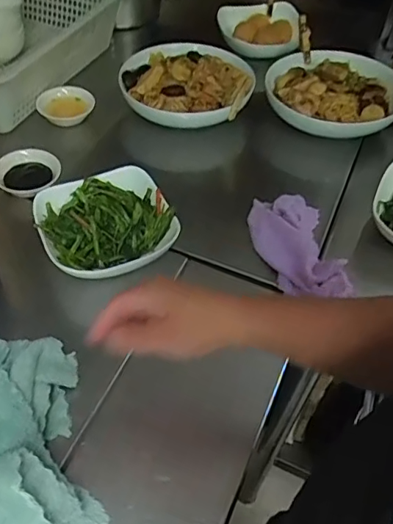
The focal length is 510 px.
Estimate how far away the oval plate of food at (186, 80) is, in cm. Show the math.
Edge pixels: (118, 83), (256, 83)
Real size ≈ 21.2 cm
Apparent size = 256 - 118 = 138 px
Distance from the camera = focal length · real size / apparent size = 510 · 21.2 / 138 = 78.3 cm
